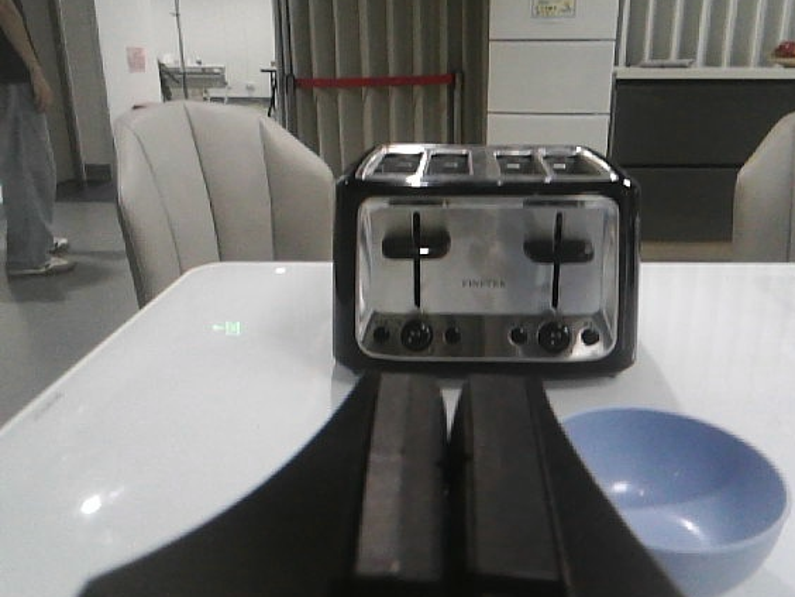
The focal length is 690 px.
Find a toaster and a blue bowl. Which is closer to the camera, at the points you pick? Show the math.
Toaster: at (487, 257), depth ~ 56.9 cm
Blue bowl: at (694, 490), depth ~ 42.5 cm
Comparison: 42.5 < 56.9
Closer: blue bowl
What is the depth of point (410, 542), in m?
0.076
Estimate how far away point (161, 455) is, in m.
0.494
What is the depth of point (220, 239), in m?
1.639
